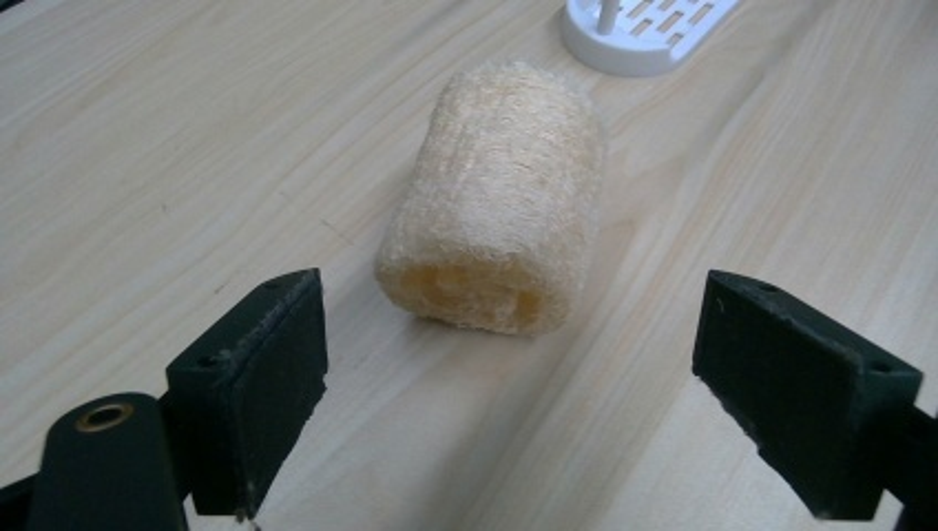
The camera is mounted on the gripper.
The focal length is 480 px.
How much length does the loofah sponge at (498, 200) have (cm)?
Roughly 8.5 cm.
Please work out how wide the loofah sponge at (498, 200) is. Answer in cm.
About 5.5 cm.
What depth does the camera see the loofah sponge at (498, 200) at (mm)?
The camera is 128 mm from the loofah sponge at (498, 200).
